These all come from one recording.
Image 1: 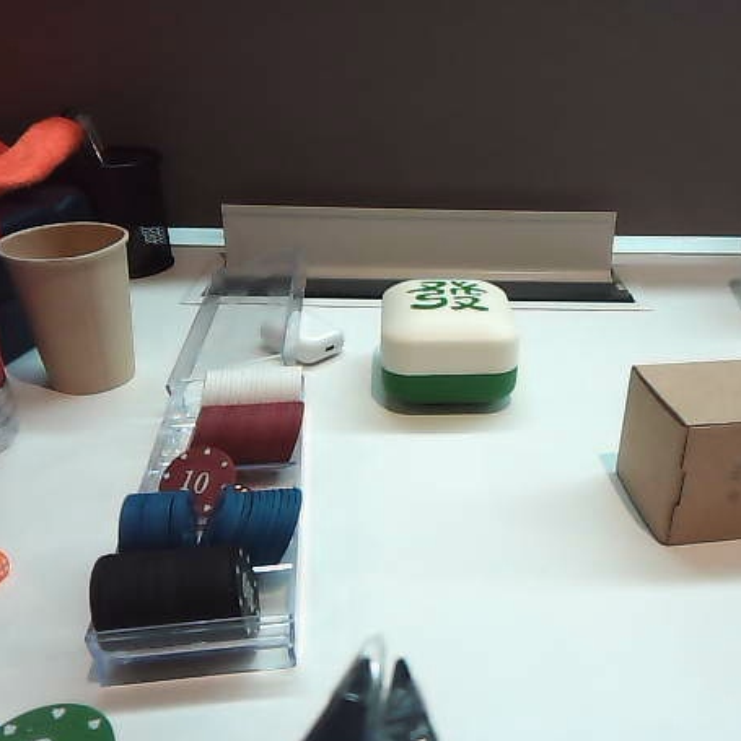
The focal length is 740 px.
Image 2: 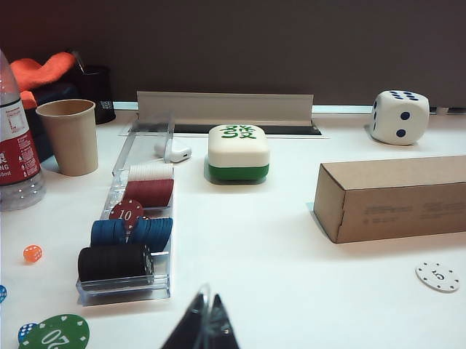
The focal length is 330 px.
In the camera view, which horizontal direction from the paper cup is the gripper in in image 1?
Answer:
right
